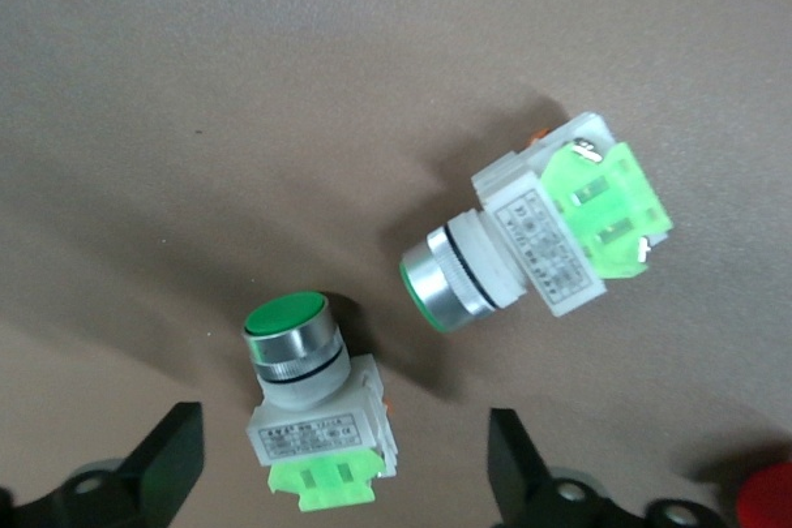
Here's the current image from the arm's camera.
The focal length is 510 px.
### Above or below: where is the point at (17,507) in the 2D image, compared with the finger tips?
The point at (17,507) appears below the finger tips in the 2D image.

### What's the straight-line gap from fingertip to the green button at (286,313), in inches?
1.9 inches, roughly.

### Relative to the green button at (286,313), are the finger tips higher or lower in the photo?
In the photo, the finger tips appear lower than the green button at (286,313).

